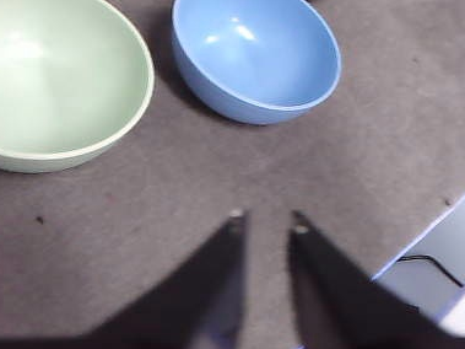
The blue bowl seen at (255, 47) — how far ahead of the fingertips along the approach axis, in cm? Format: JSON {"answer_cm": 35.5}
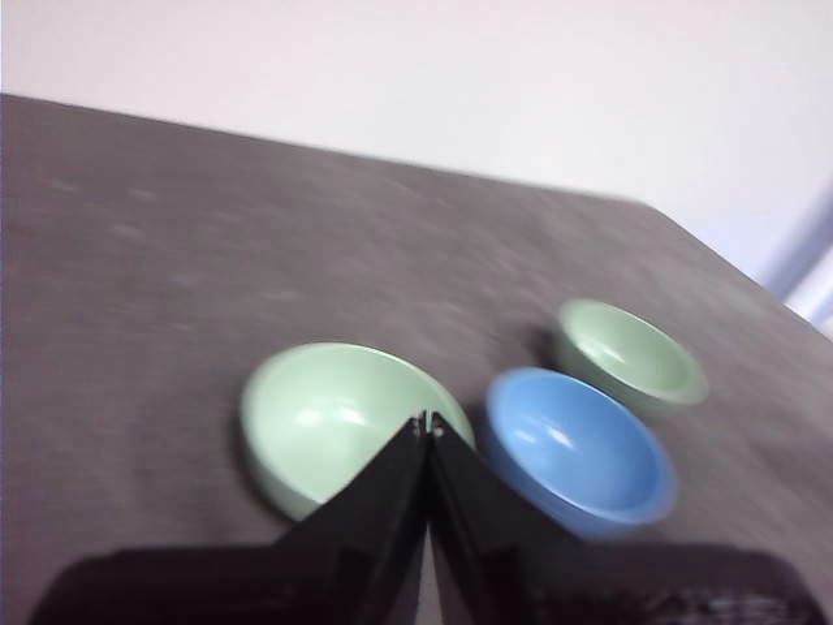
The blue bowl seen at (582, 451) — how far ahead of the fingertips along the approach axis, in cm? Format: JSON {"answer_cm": 28.8}
